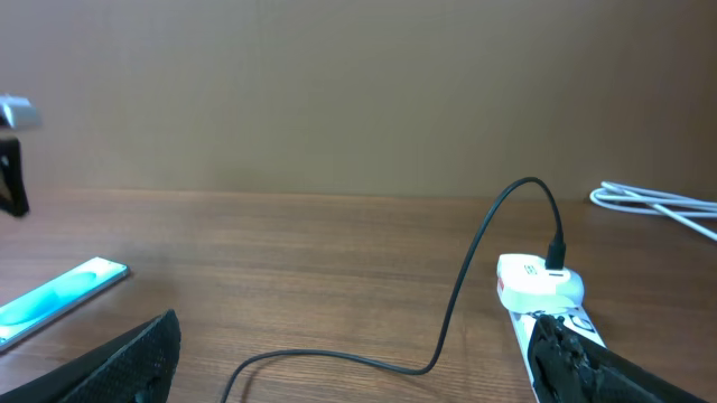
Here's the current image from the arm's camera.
Say whether the phone is less than 100 cm from the pincer tips. Answer in JSON.
=> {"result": true}
